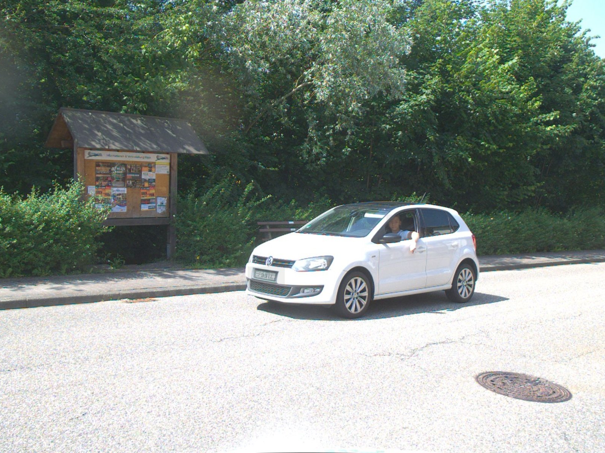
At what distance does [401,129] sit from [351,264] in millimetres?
9645

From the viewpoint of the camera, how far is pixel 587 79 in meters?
23.4

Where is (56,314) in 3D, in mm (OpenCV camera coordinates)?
(-2955, 1007, 7361)

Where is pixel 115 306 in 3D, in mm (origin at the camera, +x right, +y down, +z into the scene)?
(-2413, 988, 7907)

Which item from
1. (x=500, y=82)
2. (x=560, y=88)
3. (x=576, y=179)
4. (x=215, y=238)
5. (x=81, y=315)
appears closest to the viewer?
(x=81, y=315)

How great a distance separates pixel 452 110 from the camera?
17187 millimetres

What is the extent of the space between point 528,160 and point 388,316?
18350 millimetres

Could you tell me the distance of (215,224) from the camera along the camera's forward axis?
454 inches

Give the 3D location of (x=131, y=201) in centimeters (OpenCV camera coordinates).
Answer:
(-319, -45, 1142)

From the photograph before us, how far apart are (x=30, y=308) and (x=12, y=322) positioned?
37.9 inches

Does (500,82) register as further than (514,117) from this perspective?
No

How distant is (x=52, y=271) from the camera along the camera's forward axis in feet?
30.6

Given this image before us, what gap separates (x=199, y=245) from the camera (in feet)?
37.9

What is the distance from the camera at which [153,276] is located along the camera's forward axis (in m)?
9.97

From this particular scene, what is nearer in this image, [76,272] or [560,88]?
[76,272]

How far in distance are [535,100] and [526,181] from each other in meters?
5.06

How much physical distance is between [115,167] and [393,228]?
5453 mm

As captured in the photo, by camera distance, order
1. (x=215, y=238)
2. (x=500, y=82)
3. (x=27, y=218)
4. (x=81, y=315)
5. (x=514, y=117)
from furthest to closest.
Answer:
(x=514, y=117)
(x=500, y=82)
(x=215, y=238)
(x=27, y=218)
(x=81, y=315)

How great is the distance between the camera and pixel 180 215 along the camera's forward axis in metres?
12.0

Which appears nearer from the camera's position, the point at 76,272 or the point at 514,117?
the point at 76,272

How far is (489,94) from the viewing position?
1722cm

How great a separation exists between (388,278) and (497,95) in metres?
12.7

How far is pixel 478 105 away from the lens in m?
17.4
